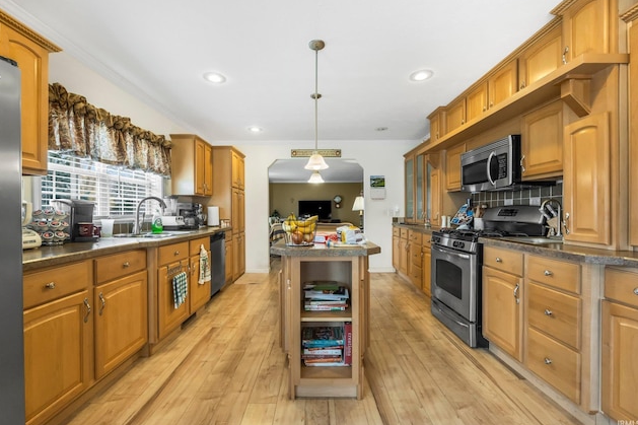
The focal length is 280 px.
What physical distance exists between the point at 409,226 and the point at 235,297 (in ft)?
8.78

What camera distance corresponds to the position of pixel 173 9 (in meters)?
1.81

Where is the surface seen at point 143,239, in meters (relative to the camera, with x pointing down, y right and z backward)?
(0.22, -1.39, -2.24)

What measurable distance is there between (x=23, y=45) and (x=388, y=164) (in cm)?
470

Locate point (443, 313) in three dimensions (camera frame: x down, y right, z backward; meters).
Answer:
(0.99, 1.22, -2.79)

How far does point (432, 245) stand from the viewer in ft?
10.1

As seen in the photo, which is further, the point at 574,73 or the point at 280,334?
the point at 280,334

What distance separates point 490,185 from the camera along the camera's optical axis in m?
2.69

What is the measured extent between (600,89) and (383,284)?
3354 millimetres

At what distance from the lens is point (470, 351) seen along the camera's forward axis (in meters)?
2.28

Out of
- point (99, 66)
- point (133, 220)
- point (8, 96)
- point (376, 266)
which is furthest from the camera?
point (376, 266)

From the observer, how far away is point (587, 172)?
5.37ft

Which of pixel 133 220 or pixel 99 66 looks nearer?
pixel 99 66

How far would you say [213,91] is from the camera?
308 cm

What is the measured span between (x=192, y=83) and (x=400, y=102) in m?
2.32

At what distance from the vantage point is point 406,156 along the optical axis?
5.06 m

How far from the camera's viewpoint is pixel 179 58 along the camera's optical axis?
94.1 inches

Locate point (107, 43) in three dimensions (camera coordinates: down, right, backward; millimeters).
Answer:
(-1295, -1623, -2176)

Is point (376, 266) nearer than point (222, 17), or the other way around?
point (222, 17)

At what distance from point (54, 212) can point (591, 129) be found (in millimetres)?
3273

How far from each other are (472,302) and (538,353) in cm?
63

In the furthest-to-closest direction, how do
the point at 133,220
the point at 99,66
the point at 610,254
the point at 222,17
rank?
1. the point at 133,220
2. the point at 99,66
3. the point at 222,17
4. the point at 610,254

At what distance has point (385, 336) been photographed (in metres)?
2.56
